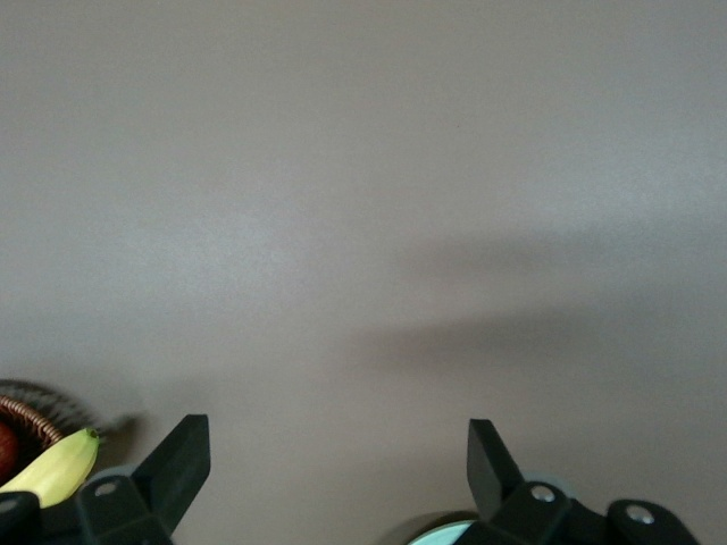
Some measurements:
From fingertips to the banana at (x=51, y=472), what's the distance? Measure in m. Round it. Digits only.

0.29

